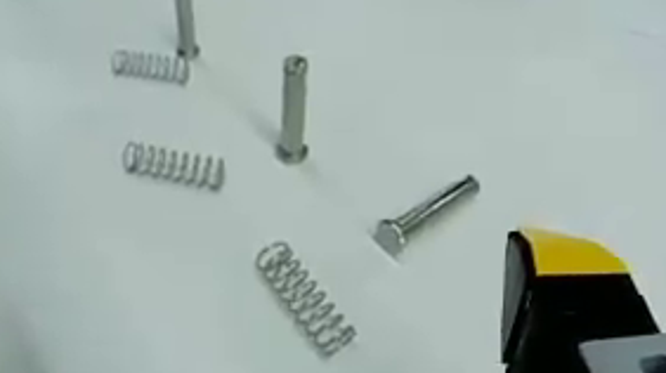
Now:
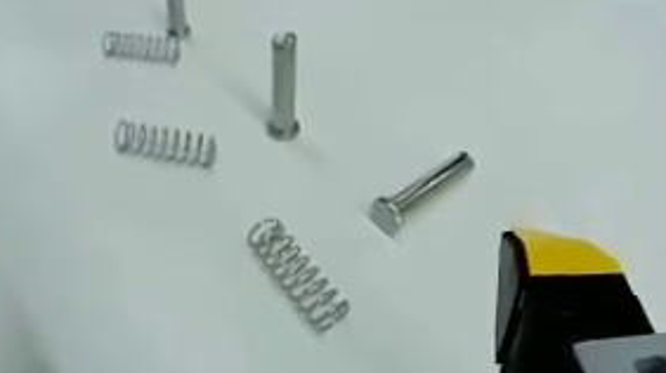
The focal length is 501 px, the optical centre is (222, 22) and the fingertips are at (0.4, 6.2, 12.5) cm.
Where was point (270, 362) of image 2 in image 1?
out of view
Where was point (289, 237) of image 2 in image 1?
[296, 261]
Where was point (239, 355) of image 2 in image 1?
out of view
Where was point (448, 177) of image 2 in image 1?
[453, 199]
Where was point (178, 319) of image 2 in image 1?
[184, 341]
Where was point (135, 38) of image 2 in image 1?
[144, 58]
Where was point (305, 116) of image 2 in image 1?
[312, 139]
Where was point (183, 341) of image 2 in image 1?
[188, 363]
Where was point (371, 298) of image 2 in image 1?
[376, 322]
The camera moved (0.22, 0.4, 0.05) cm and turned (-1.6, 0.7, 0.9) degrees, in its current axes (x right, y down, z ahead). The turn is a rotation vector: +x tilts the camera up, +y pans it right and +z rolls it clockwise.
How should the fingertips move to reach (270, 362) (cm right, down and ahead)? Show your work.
Match in image 1: out of view, so can't triangulate
Depth by eye: about 14.9 cm
Right of the camera: about 1.7 cm
Down from the camera: about 12.2 cm
From the fingertips = (right, down, depth) - fingertips = (1.7, 12.2, 14.9) - (0.4, 6.2, 12.5) = (1.3, 6.0, 2.4) cm
Would closing now pinch that exact spot? no
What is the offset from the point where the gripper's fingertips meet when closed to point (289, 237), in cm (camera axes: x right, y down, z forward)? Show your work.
Match in image 1: (296, 261)
Lens distortion: too large to triangulate
Depth by eye: about 20.0 cm
Right of the camera: about 2.9 cm
Down from the camera: about 9.3 cm
From the fingertips = (right, down, depth) - fingertips = (2.9, 9.3, 20.0) - (0.4, 6.2, 12.5) = (2.5, 3.1, 7.5) cm
Would closing now pinch that exact spot? no
